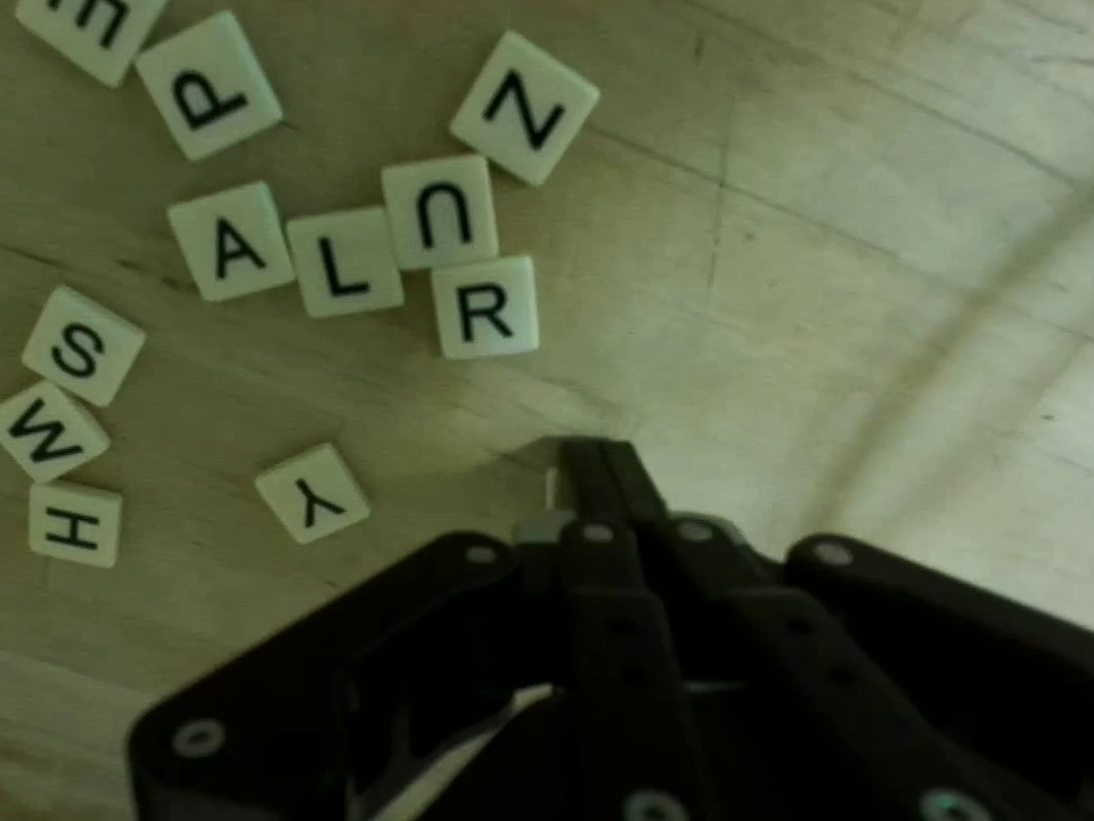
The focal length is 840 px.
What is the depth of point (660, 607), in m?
0.10
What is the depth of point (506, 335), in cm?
15.8
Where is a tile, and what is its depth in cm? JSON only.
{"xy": [529, 104], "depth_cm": 13.9}
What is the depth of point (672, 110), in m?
0.14
